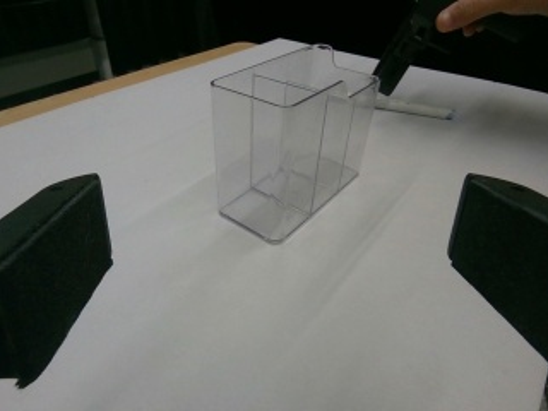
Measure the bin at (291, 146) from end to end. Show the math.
True size ≈ 13.0 cm
Opposite edges: (291, 53), (302, 223)
Size in pixels = √((302 − 291)² + (223 − 53)²) = 170 px
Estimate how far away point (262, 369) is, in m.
0.187
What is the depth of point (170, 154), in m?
0.360
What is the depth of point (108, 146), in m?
0.373
